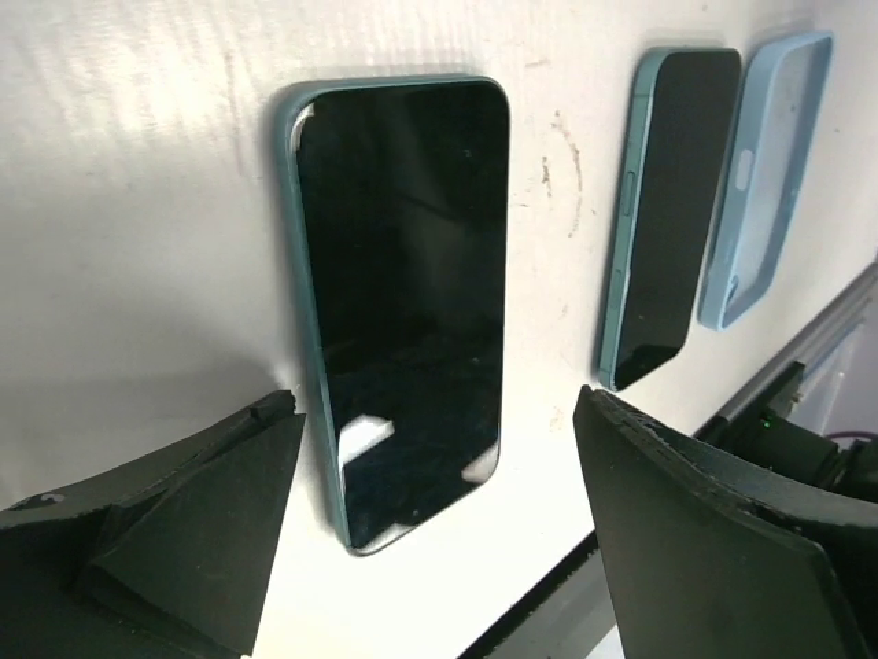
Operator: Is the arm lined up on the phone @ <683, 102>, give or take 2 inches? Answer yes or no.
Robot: no
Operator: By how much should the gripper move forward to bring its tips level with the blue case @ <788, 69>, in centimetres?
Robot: approx. 17.3 centimetres
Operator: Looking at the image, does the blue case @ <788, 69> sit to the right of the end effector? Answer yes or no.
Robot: yes
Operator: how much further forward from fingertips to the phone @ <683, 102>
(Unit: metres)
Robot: approx. 0.115 metres
